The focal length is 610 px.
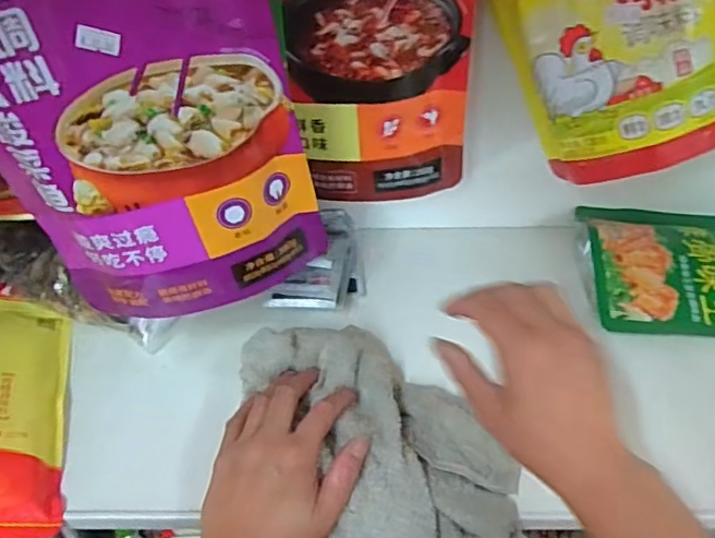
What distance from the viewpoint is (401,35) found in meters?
0.43

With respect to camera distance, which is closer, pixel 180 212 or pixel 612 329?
pixel 180 212

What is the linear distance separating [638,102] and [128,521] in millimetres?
450

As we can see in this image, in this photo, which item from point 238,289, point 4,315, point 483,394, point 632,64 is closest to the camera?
point 483,394

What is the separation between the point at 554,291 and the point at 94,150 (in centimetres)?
29.7

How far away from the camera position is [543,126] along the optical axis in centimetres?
45.6

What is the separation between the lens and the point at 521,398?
344 mm

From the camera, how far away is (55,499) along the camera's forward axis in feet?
1.43

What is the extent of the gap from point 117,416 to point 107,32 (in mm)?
302

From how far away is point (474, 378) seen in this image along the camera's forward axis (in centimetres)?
36.6

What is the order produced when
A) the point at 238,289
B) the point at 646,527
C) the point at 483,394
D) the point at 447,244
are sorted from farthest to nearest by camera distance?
the point at 447,244, the point at 238,289, the point at 483,394, the point at 646,527

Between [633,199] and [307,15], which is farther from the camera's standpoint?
[633,199]

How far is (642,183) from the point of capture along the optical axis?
575 mm

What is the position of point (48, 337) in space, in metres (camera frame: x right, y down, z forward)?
(-0.262, 0.058, 0.532)

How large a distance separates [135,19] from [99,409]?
12.21 inches

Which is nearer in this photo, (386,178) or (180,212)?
(180,212)

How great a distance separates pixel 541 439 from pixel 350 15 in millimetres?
301

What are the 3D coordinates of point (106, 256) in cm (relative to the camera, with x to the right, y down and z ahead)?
(-17.7, -0.9, 43.9)

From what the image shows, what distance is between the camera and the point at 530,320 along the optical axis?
0.35m

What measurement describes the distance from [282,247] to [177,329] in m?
0.13

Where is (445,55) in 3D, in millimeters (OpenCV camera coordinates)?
(65, -157, 445)

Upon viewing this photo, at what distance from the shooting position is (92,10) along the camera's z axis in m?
0.34

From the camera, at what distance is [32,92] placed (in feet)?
1.16
